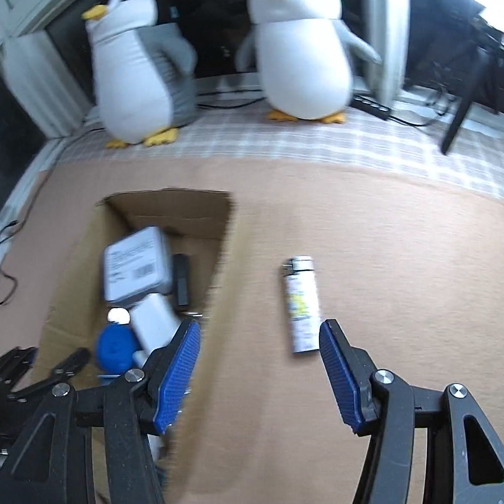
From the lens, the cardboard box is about 23.0 cm away.
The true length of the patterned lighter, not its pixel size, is 8.1 cm.
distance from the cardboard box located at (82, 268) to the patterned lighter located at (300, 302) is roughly 21.8 cm
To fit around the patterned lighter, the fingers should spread 2.6 cm.
